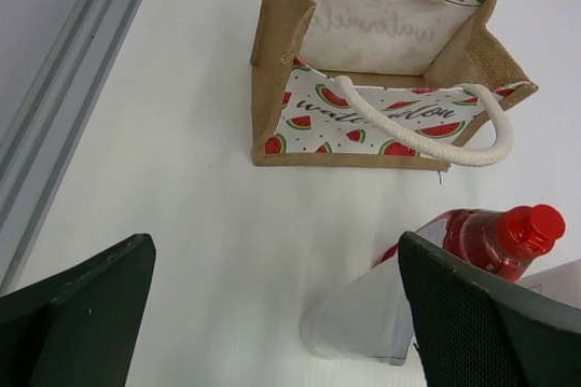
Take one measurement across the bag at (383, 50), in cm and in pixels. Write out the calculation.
Real size ≈ 24.5 cm
Opposite edges: (253, 50), (505, 50)
Size in the image = 505 - 253 = 252 px
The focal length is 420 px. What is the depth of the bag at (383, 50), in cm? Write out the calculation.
Distance from the camera = focal length * real size / size in the image = 420 * 24.5 / 252 = 40.8 cm
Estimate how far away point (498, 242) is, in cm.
24.7
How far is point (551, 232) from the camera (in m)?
0.228
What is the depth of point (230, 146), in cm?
45.0
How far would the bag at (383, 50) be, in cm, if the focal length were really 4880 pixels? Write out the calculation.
Distance from the camera = focal length * real size / size in the image = 4880 * 24.5 / 252 = 474.4 cm
